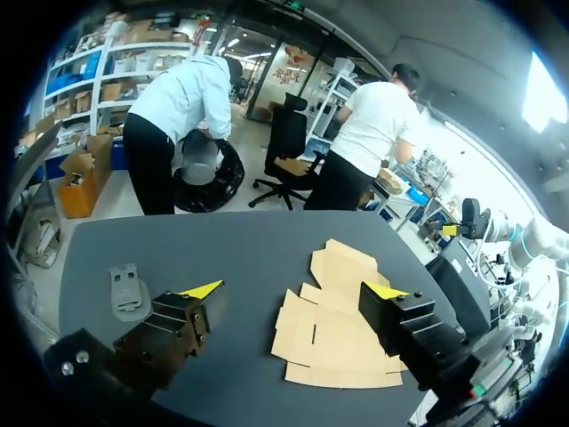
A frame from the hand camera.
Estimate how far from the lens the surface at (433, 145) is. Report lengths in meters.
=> ~3.395 meters.
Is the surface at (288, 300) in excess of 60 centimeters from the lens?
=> No.
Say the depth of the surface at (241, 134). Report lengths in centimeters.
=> ~327.9 centimeters.
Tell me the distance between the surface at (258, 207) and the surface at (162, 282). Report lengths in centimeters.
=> ~155.9 centimeters.
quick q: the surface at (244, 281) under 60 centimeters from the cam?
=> Yes.
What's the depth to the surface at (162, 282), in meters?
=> ~0.270 meters.
